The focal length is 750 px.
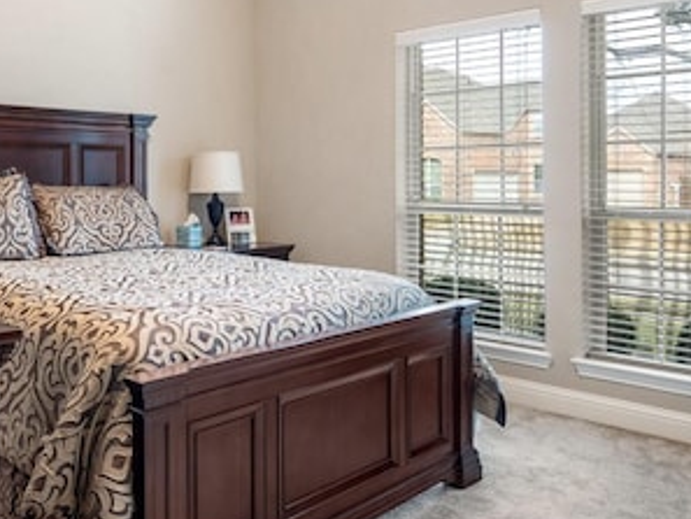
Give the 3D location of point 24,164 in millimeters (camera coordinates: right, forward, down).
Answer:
(-1701, 3710, -501)

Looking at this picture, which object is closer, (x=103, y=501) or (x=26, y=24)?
(x=103, y=501)

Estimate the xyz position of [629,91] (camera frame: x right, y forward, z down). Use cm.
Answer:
(130, 366, -80)

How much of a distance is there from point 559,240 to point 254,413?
2293mm

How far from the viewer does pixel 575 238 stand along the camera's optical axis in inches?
151

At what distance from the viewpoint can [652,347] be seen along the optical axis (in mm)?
3744

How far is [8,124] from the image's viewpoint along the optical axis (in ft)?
11.9

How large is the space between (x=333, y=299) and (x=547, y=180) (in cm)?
186

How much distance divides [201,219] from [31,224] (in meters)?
1.56

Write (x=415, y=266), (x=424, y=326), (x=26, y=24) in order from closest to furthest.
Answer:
(x=424, y=326) < (x=26, y=24) < (x=415, y=266)

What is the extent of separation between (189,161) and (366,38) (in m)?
1.35

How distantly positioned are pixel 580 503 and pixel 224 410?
60.0 inches

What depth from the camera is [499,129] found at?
4.08 m

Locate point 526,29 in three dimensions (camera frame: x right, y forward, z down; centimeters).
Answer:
(91, 391, -119)

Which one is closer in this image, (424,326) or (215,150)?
(424,326)

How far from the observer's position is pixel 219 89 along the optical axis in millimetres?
4819

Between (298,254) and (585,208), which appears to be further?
(298,254)

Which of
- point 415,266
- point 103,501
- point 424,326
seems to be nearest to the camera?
point 103,501

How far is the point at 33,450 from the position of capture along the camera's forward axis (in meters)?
2.00

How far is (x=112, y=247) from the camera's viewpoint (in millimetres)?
3583

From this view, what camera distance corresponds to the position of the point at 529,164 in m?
3.98

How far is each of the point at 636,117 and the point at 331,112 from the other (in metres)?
1.75

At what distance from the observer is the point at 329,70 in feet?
15.2
